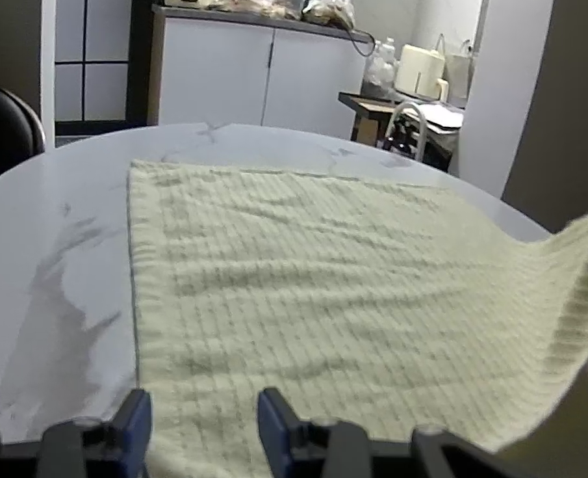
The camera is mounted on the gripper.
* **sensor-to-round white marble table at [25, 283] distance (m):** 0.22
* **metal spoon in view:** N.
